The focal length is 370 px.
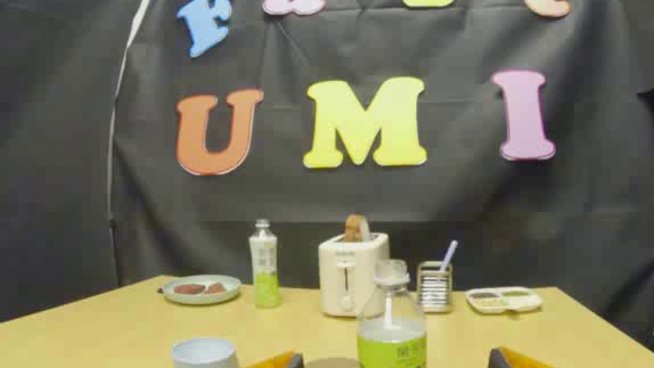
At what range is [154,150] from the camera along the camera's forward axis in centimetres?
114.4

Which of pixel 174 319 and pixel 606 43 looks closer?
pixel 174 319

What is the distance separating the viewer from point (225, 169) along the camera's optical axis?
3.607ft

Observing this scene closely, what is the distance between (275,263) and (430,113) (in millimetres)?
607

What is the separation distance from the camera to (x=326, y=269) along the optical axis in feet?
2.285

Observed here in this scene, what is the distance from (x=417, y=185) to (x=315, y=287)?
43.0 centimetres

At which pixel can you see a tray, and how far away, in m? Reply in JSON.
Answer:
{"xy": [504, 301], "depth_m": 0.643}

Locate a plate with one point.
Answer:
[202, 291]

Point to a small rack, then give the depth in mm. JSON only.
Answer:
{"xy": [434, 285], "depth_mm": 690}

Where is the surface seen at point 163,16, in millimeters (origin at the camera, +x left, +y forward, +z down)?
(707, 1233, -779)

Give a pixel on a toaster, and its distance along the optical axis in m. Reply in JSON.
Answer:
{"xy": [351, 275], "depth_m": 0.673}

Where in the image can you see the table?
[96, 350]

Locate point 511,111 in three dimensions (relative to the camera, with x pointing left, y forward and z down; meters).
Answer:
(-0.487, 0.889, -0.238)

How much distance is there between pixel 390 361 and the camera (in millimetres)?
255

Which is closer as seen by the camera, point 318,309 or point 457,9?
point 318,309

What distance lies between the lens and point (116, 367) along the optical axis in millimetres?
406

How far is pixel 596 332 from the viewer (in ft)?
1.430

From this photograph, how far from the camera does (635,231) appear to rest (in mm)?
716

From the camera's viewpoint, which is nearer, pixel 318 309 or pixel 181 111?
pixel 318 309

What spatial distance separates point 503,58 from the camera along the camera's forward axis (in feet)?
3.008

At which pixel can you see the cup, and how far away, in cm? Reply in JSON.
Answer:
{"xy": [204, 362], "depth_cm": 31.4}

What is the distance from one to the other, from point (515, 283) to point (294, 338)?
61.7 centimetres

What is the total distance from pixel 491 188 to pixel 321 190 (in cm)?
46.0
